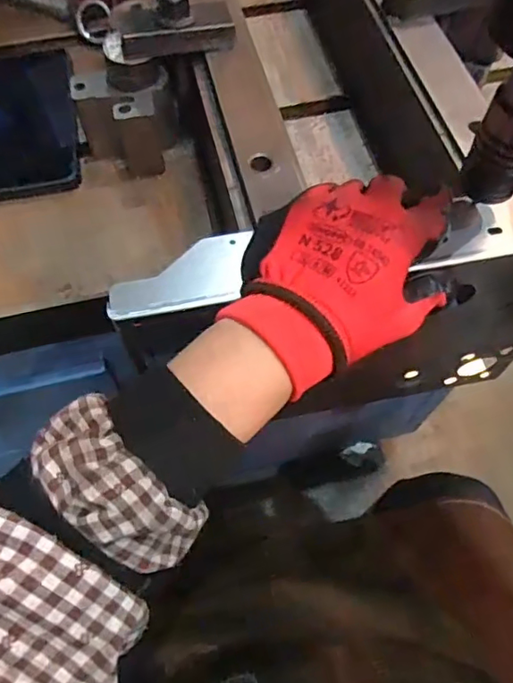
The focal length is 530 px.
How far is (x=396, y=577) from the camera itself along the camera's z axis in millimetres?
530

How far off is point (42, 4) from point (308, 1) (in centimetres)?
27.1

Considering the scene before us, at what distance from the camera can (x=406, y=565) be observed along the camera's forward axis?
0.54 m

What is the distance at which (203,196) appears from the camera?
437 millimetres

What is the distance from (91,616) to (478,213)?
0.29 m

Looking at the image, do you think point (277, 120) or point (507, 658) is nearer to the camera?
point (277, 120)

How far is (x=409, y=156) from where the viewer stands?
1.415 ft

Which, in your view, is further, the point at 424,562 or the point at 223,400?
the point at 424,562

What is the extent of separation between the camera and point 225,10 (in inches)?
15.13

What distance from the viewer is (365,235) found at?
254 mm

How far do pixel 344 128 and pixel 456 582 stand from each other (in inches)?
17.22

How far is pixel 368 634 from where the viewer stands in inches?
18.31

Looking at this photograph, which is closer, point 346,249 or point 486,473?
point 346,249

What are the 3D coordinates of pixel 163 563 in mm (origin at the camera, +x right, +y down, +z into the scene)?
(-41, 97, 233)

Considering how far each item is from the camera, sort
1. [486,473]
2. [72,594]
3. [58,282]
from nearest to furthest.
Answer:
1. [72,594]
2. [58,282]
3. [486,473]

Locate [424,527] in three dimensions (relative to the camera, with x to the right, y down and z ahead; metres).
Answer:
(0.183, 0.203, 0.584)

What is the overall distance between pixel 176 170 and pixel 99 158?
0.07 metres

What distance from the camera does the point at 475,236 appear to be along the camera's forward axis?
0.32 metres

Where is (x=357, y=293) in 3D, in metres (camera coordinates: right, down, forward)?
(0.048, -0.023, 0.252)

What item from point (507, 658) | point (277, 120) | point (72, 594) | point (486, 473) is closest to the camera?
point (72, 594)

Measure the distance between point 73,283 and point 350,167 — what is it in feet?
0.80

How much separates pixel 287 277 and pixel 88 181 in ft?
0.85

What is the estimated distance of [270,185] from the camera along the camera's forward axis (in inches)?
13.36
